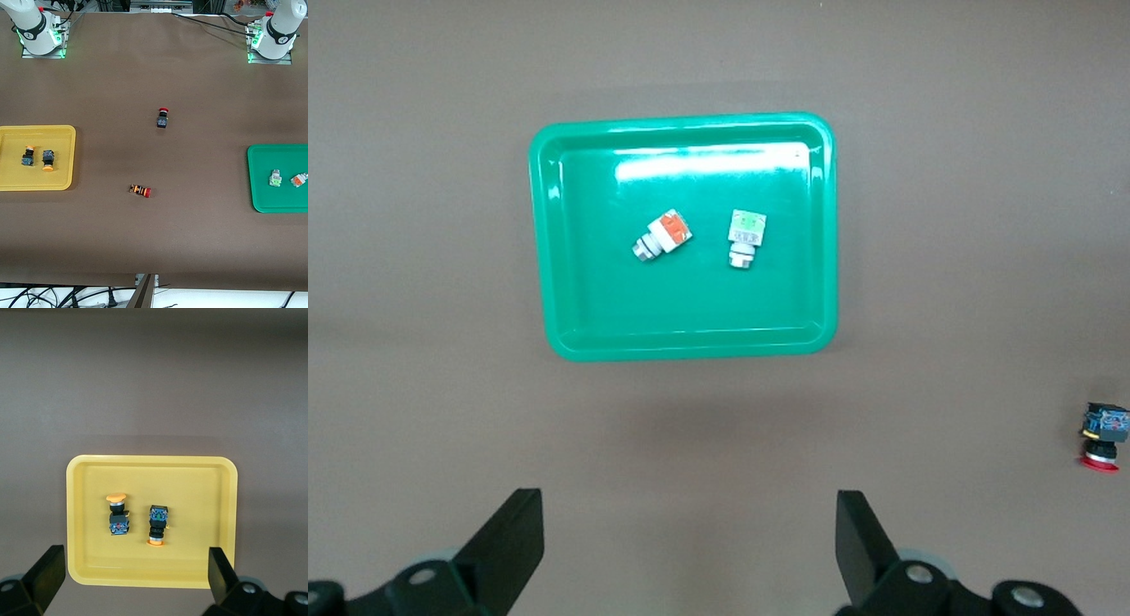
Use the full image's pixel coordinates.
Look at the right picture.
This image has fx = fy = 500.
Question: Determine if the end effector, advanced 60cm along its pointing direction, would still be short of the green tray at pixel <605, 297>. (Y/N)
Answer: N

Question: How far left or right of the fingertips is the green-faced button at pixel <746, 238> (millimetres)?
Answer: Just about 35mm right.

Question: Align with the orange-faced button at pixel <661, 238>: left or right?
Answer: Left for the orange-faced button at pixel <661, 238>.

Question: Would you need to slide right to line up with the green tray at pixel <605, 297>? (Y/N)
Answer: N

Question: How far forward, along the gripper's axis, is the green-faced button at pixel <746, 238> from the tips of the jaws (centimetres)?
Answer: The green-faced button at pixel <746, 238> is 39.0cm ahead.

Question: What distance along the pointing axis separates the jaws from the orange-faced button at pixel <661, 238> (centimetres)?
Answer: Looks like 39.0cm.

